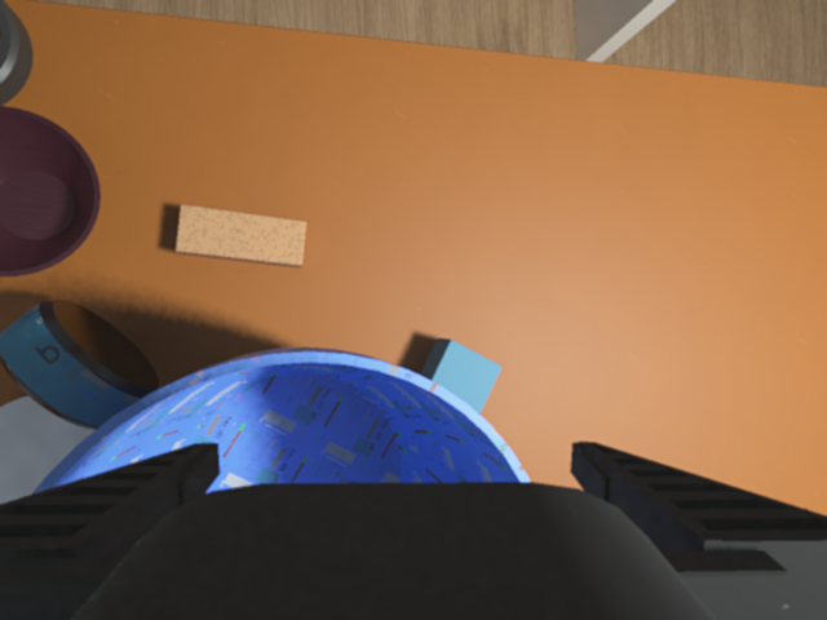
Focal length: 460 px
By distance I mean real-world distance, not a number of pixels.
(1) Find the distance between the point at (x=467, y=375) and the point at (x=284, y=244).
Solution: 169 millimeters
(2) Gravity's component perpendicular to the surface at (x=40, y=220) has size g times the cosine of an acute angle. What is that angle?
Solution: 0°
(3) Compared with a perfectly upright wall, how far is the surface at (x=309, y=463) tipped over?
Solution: 90°
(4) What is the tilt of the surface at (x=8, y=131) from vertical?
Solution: 34°
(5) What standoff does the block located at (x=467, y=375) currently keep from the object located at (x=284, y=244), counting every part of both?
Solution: 125 millimeters
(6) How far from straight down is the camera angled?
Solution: 15°
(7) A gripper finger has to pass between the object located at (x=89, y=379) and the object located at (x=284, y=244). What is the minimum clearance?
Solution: 66 millimeters
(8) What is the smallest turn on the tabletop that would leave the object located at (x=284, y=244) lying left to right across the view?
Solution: 5°
